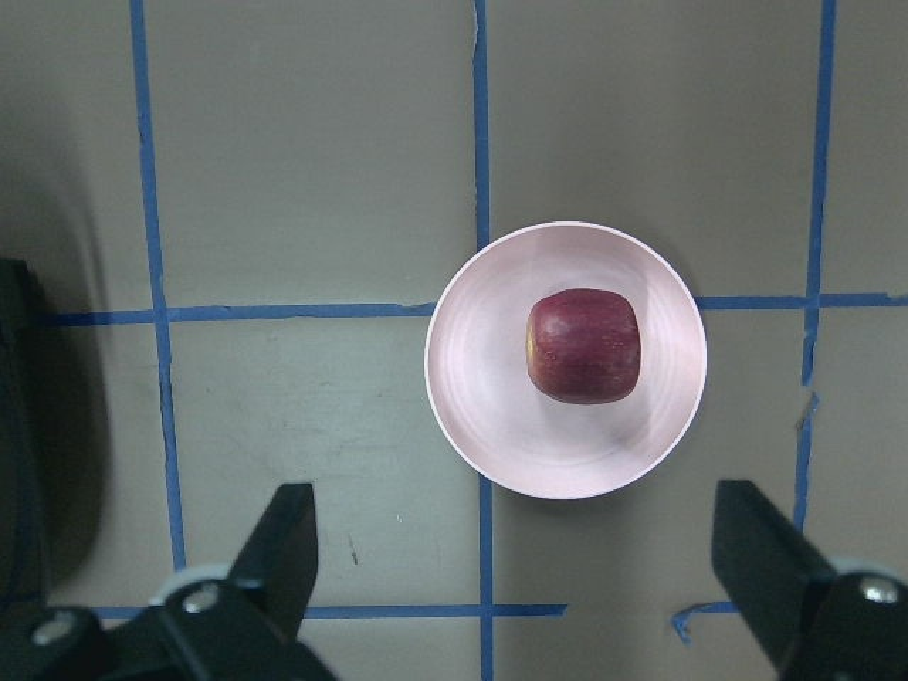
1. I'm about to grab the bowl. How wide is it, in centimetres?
About 19.7 cm.
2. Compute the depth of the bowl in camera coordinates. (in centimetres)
About 49.5 cm.
